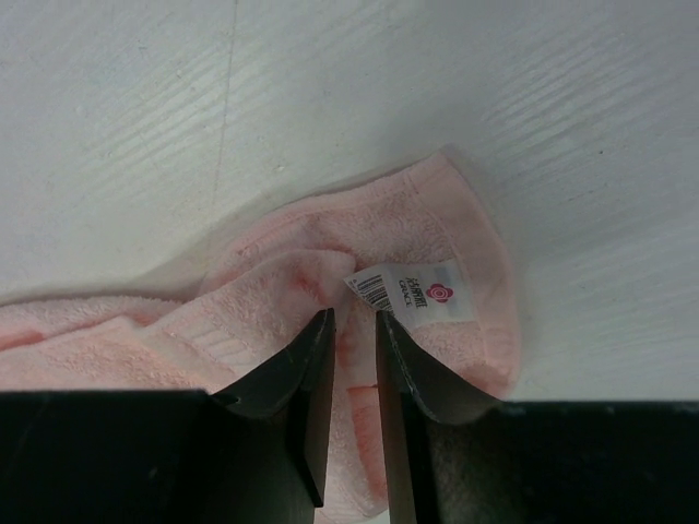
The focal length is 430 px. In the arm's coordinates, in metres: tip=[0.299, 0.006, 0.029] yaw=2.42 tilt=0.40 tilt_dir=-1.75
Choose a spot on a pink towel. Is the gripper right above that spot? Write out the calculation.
Pink towel: pixel (418, 215)
Where the gripper would land: (360, 303)
Offset right in the image ≈ 0.018 m
Offset up in the image ≈ 0.034 m
Image right, in the arm's axes = (cos(yaw), sin(yaw)) = (cos(2.42), sin(2.42)) = (-0.751, 0.661)
Image up, in the arm's axes = (-sin(yaw), cos(yaw)) = (-0.661, -0.751)
Move = offset right × image right + offset up × image up = 0.018 × (-0.751, 0.661) + 0.034 × (-0.661, -0.751) = (-0.036, -0.014) m
Target = tip + move = (0.299, 0.006) + (-0.036, -0.014) = (0.263, -0.008) m
Distance to move = √((-0.036)² + (-0.014)²) = 0.039 m
Lined up (within 0.02 m)? 0.039 ≥ 0.02, so no
